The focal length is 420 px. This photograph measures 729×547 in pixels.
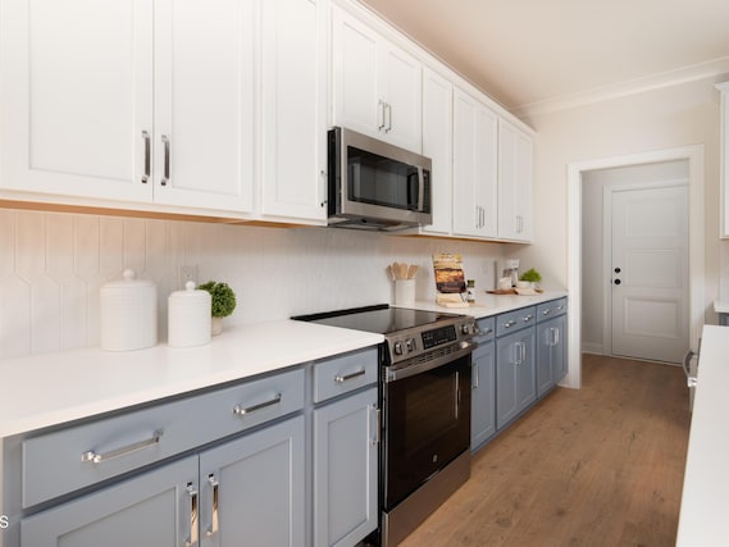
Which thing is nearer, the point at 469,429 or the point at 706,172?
the point at 469,429

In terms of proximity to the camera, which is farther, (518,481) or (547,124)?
(547,124)

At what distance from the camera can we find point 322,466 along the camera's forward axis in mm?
1500

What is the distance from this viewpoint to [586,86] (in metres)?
3.57

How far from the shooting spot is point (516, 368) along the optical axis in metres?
2.90

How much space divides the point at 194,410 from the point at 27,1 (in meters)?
1.15

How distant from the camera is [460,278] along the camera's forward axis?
2.76m

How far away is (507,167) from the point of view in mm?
3570

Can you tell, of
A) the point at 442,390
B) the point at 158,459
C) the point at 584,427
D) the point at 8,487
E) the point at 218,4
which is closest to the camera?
the point at 8,487

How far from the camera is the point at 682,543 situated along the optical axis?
0.48 metres

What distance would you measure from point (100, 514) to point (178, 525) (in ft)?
0.70

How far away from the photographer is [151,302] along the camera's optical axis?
1.47 meters

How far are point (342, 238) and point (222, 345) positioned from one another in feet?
3.64

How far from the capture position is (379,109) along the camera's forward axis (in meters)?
2.17

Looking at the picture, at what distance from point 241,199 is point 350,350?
70 cm

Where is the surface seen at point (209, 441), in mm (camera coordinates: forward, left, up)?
(1183, 431, -468)

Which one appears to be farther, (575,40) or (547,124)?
(547,124)

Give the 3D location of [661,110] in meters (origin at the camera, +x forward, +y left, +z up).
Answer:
(3.41, -2.47, 1.35)

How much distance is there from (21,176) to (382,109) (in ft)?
5.18

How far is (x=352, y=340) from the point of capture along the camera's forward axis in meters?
1.60

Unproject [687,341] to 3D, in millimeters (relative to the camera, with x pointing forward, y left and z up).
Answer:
(4520, -3563, -748)

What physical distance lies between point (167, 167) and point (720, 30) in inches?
137

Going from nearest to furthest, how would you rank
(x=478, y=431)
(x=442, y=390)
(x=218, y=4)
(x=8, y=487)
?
(x=8, y=487)
(x=218, y=4)
(x=442, y=390)
(x=478, y=431)
